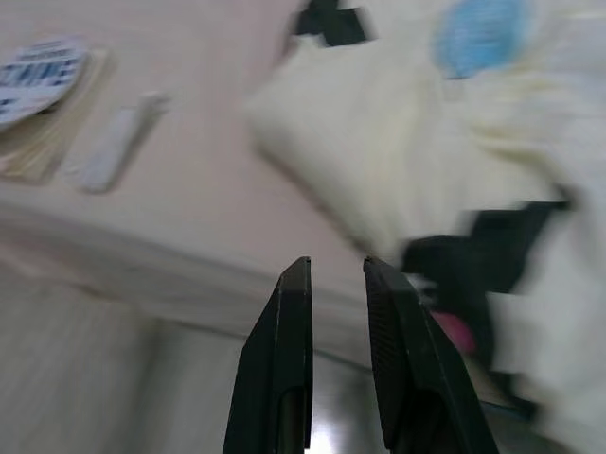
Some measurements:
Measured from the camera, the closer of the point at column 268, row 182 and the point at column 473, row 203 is the point at column 473, row 203.
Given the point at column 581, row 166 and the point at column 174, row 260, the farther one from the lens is the point at column 174, row 260.
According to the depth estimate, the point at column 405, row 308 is 8.0 centimetres from the camera.
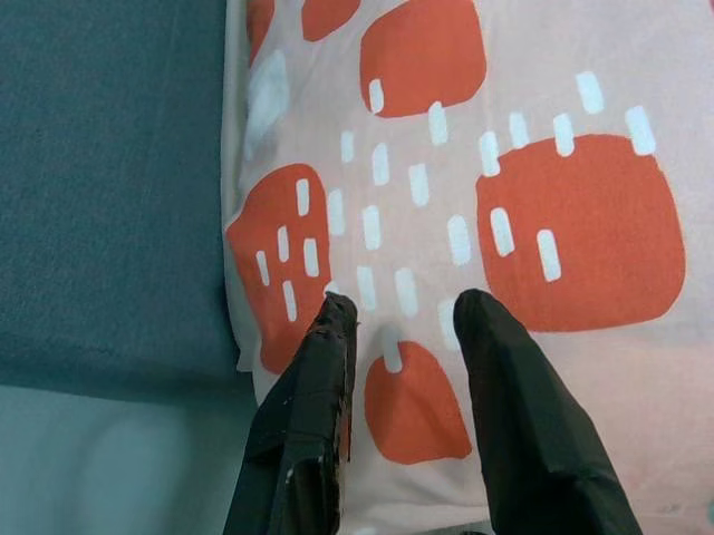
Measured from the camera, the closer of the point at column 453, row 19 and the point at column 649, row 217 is the point at column 649, row 217.
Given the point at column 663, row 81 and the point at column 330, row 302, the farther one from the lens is the point at column 663, row 81.
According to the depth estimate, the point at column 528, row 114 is 14.7 centimetres from the camera.
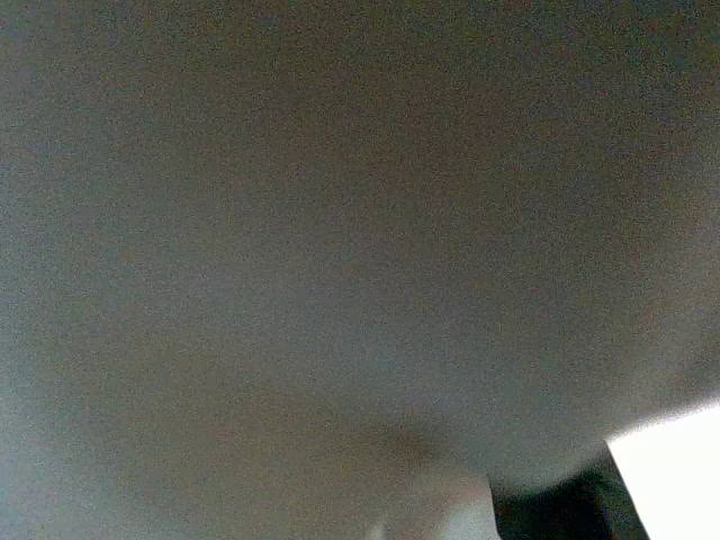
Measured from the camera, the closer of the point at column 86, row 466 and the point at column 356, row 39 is the point at column 356, row 39.
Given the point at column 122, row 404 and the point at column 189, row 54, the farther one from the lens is the point at column 122, row 404.
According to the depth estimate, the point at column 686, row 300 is 9.4 centimetres from the camera.
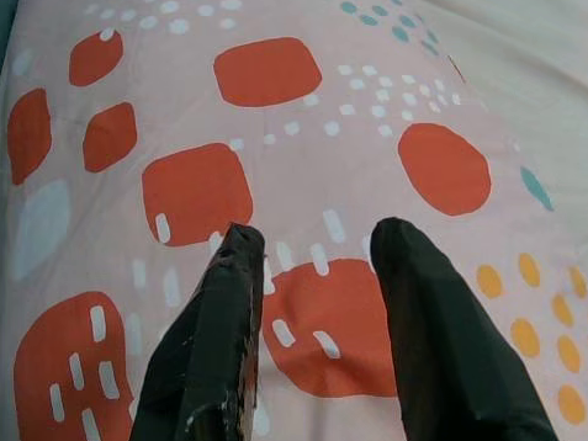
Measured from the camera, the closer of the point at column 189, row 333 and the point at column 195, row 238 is the point at column 189, row 333.
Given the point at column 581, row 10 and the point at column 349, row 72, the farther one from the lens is the point at column 581, row 10.
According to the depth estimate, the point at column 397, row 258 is 9.1 centimetres from the camera.
